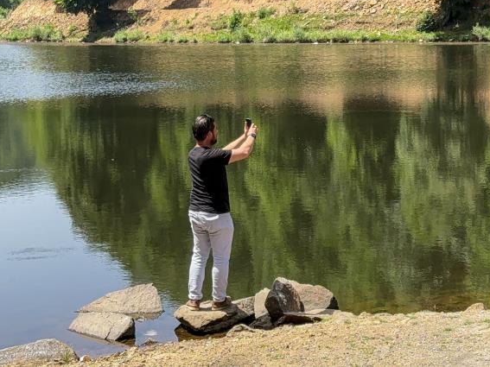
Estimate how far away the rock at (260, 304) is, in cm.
863.7
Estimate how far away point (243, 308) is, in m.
8.719
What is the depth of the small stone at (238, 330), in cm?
820.3
